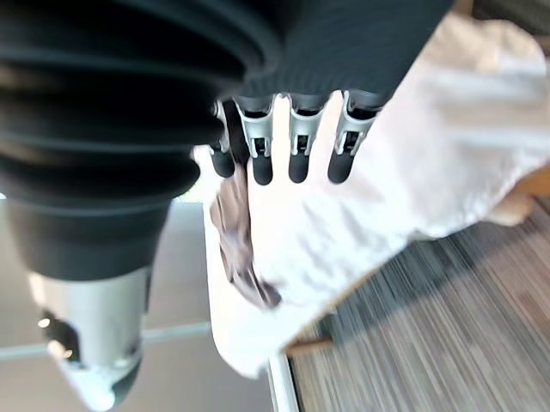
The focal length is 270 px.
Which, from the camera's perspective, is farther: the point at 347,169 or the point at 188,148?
the point at 347,169

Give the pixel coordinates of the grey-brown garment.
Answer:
(236, 249)

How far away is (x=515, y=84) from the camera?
25.1cm

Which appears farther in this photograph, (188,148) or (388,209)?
(388,209)

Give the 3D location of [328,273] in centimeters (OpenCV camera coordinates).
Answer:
(13.6, 11.0, 55.3)

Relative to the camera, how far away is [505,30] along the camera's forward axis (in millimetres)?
228

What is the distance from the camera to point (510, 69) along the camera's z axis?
0.239 metres

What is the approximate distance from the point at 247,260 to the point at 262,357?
727mm

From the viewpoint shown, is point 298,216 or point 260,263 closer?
point 298,216

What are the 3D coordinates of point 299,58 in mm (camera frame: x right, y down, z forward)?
(10, -44, 75)

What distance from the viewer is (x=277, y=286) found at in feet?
1.980

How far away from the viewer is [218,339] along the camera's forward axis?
1.022 metres

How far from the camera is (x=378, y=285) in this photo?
1.066 metres

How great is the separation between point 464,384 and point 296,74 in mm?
1007

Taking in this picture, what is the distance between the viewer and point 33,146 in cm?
5.4

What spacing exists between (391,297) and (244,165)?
0.795m

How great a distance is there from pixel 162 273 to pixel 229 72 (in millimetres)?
2433

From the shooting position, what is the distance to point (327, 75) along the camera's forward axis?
0.083 metres
